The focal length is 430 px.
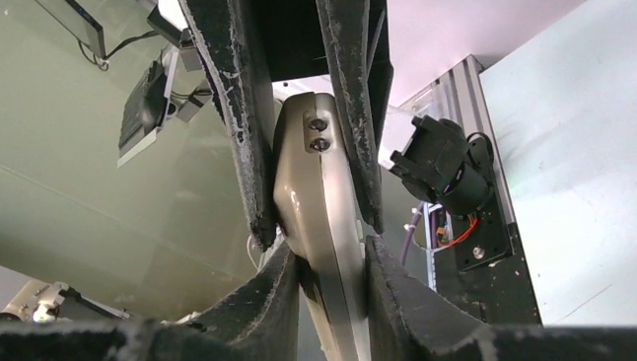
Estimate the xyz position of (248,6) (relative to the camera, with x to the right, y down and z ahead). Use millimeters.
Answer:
(-21, -54, 133)

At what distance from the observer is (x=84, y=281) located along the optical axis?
73.91 inches

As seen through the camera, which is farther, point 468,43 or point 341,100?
point 468,43

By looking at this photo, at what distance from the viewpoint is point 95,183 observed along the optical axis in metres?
1.508

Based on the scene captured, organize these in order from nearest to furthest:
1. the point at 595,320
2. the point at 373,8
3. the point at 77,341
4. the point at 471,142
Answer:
the point at 77,341 < the point at 373,8 < the point at 595,320 < the point at 471,142

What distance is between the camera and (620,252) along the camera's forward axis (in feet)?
1.257

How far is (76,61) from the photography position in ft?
4.087

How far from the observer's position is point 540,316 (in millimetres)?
412

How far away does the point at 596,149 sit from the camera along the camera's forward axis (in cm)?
45.8

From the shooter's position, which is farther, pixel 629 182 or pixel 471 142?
pixel 471 142

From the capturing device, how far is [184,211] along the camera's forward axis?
1.626 m

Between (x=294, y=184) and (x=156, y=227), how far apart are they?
5.557ft

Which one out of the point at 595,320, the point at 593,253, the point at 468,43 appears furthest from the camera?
the point at 468,43

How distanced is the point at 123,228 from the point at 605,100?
5.353 ft

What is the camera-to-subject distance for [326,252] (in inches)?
4.18

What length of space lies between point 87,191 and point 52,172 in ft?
0.406

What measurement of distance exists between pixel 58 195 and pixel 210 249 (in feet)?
1.890

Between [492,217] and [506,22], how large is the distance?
365 mm

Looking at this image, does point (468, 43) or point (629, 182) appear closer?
point (629, 182)

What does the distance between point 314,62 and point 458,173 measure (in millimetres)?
385

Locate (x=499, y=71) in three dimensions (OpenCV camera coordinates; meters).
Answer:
(0.286, -0.172, 0.660)

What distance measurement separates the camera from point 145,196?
1564mm

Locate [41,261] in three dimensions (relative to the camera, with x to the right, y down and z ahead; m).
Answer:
(-1.145, 0.338, 1.783)
